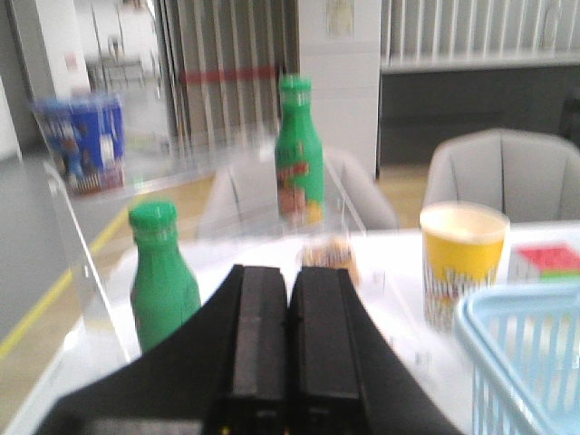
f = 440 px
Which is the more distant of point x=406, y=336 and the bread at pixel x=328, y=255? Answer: Point x=406, y=336
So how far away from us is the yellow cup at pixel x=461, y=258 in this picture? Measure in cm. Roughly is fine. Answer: 61 centimeters
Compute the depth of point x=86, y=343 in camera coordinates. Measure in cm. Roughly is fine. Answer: 70 centimeters
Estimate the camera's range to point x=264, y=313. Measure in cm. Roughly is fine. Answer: 9 centimeters
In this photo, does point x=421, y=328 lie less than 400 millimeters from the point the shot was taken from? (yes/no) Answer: No
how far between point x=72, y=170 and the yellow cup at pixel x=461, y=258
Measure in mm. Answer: 502 millimeters
